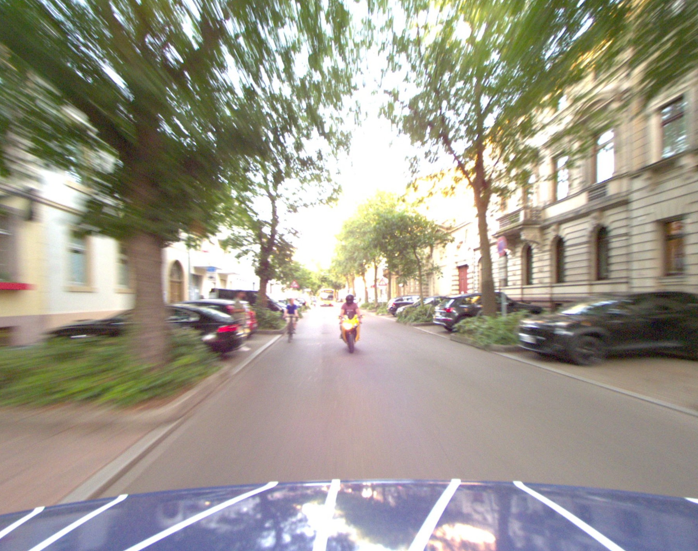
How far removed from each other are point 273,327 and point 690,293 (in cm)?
1458

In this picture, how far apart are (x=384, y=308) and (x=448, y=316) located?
1699 cm

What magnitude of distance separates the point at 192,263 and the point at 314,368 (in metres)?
17.8

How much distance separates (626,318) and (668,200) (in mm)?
5920

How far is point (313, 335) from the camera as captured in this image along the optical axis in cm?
1600

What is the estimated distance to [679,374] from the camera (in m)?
7.28

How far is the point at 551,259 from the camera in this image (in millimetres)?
17932

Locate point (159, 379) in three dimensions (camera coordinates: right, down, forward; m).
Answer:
(-2.80, 1.55, 5.03)

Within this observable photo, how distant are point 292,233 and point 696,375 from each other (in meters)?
15.1

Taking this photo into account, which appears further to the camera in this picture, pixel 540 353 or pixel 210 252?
pixel 210 252

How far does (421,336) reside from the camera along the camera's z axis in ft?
49.4

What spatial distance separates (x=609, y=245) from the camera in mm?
14827

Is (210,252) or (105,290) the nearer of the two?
(105,290)

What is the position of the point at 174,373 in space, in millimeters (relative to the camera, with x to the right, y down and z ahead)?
(-2725, 1533, 5320)

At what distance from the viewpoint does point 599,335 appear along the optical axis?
754cm

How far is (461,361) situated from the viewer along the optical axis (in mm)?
9130

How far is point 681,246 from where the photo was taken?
1177cm

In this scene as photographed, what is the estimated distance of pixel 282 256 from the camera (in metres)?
16.6

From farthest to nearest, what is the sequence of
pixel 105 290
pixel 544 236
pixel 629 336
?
pixel 544 236 > pixel 105 290 > pixel 629 336

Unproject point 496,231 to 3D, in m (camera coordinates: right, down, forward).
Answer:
(9.49, -2.74, 23.62)

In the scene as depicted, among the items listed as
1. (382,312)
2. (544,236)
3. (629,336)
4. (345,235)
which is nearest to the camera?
(629,336)

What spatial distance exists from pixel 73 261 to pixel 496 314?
583 inches

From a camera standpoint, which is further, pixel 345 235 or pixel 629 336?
pixel 345 235
